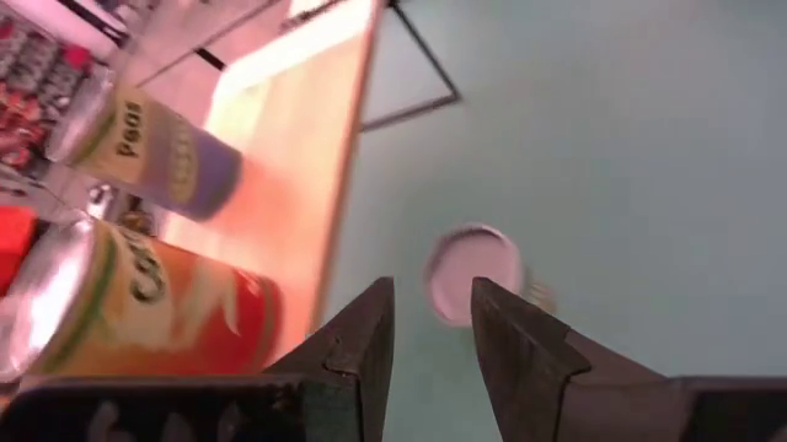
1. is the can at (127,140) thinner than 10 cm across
Yes.
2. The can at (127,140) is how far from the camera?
The depth is 24.6 cm.
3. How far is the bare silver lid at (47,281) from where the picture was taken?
Depth: 16.2 cm.
